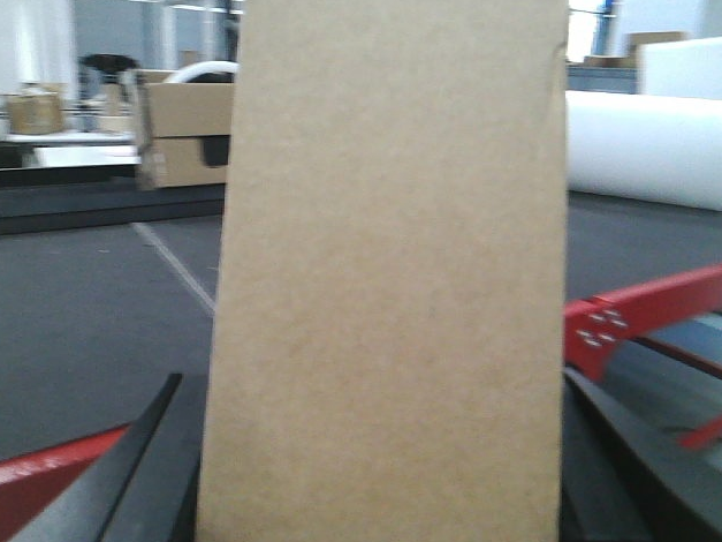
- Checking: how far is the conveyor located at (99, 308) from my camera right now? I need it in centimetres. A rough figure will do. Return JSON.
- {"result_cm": 91}
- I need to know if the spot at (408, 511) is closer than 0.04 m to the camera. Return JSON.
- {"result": false}
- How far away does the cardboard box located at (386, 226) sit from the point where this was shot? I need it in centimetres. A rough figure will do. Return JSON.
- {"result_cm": 8}
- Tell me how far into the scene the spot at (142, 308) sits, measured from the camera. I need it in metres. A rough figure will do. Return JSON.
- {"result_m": 0.91}
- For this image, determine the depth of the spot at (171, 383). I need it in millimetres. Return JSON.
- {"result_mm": 103}
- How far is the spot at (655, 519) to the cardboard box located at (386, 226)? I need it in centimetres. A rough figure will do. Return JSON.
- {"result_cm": 5}
